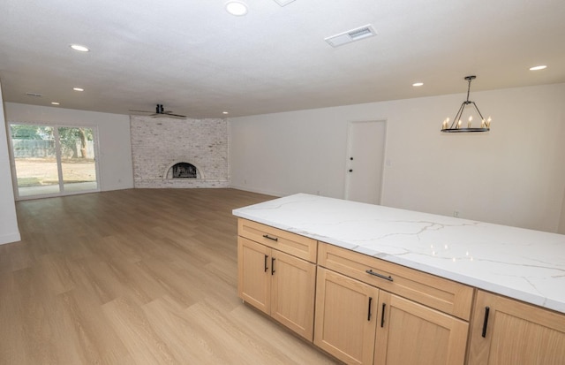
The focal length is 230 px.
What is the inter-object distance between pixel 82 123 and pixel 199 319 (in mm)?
7535

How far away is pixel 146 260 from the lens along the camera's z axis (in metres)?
3.01

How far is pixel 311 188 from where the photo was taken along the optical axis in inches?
249

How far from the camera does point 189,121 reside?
822cm

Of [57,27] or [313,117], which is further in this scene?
[313,117]

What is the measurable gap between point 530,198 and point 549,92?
5.23ft

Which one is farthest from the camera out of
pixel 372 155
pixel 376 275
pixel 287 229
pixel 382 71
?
pixel 372 155

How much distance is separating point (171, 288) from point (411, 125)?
190 inches

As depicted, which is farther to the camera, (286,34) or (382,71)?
(382,71)

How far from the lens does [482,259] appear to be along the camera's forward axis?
1.17 metres

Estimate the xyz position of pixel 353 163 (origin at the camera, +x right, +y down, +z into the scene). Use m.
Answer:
(1.69, -0.46, 5.56)

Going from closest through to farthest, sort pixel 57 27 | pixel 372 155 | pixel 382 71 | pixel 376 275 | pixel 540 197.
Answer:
pixel 376 275, pixel 57 27, pixel 382 71, pixel 540 197, pixel 372 155

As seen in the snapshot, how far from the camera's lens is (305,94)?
170 inches

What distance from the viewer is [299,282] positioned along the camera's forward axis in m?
1.68

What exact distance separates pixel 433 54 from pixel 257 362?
3.21 metres

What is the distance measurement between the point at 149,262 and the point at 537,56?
4.91 m

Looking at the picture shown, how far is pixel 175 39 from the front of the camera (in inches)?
86.1

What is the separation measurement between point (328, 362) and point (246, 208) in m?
1.29

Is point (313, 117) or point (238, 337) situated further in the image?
point (313, 117)

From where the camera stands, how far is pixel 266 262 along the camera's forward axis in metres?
1.87

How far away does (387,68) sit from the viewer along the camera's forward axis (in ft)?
9.44

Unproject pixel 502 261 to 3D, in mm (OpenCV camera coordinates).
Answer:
(1081, 386, 1150)

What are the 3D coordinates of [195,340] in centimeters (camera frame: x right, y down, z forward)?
(-66, 120, 178)
